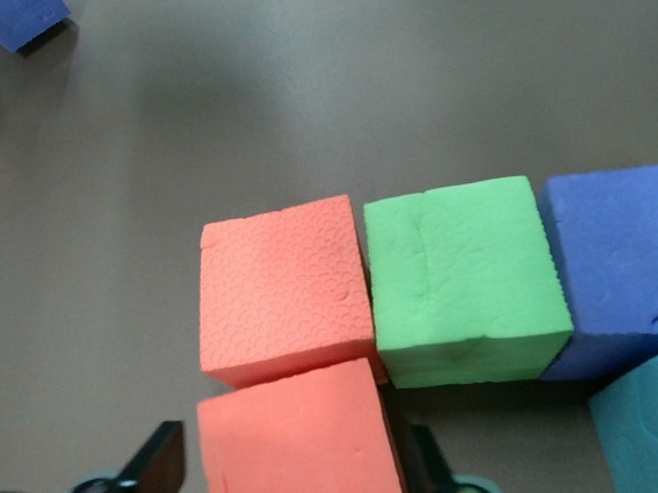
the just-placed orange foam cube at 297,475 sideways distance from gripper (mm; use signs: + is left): -3
